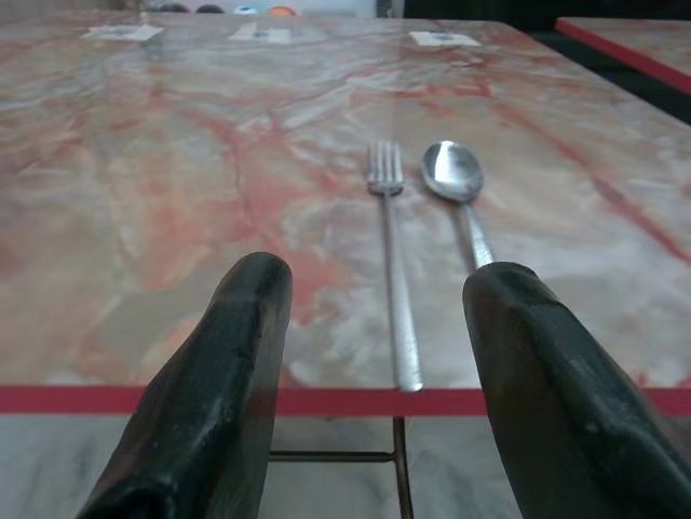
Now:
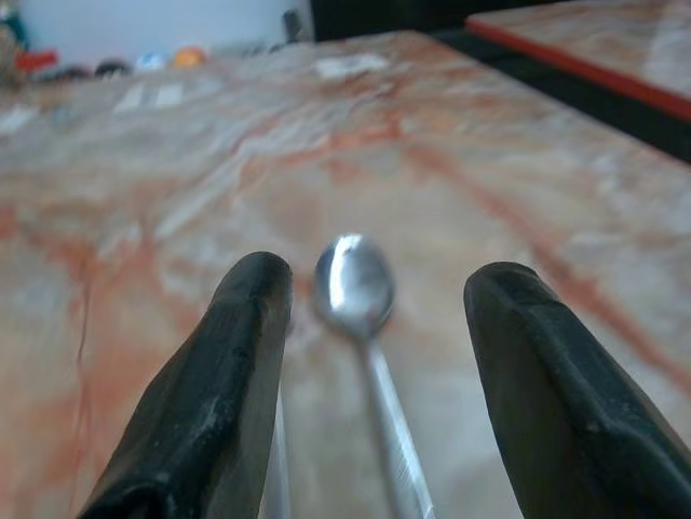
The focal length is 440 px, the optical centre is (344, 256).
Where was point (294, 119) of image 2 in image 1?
[394, 69]
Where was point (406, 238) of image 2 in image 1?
[491, 158]
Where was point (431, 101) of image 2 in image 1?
[517, 76]
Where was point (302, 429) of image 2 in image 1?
[411, 243]
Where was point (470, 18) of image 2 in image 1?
[559, 19]
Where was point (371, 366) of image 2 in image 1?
[465, 217]
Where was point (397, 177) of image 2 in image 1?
[485, 121]
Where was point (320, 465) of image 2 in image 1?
[424, 262]
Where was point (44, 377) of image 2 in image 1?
[213, 189]
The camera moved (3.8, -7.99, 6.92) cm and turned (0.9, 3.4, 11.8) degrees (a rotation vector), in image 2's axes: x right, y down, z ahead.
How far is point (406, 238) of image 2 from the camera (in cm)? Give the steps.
Match in image 1: (491, 158)
Lens distortion: small
With the camera's turn undone = (491, 158) rotated by (-0.9, -3.4, -11.8) degrees = (440, 142)
Parallax in y = 142 − 238 = -96 px
Pixels from centre = 142 − 256 = -114 px
Depth = (focal length × move down − pixels from centre × move ahead) ÷ parallax = (440 × (-7.99) − (-114) × 6.92) ÷ (-96) = (-3515.6 − (-788.88)) ÷ (-96) = -2726.72 ÷ (-96) = 28.4 cm
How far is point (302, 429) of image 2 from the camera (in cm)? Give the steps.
Match in image 1: (411, 243)
Lens distortion: small
With the camera's turn undone = (411, 243) rotated by (-0.9, -3.4, -11.8) degrees = (381, 239)
Parallax in y = 239 − 429 = -190 px
Pixels from centre = 239 − 256 = -17 px
Depth = (focal length × move down − pixels from centre × move ahead) ÷ parallax = (440 × (-7.99) − (-17) × 6.92) ÷ (-190) = (-3515.6 − (-117.64)) ÷ (-190) = -3397.96 ÷ (-190) = 17.9 cm
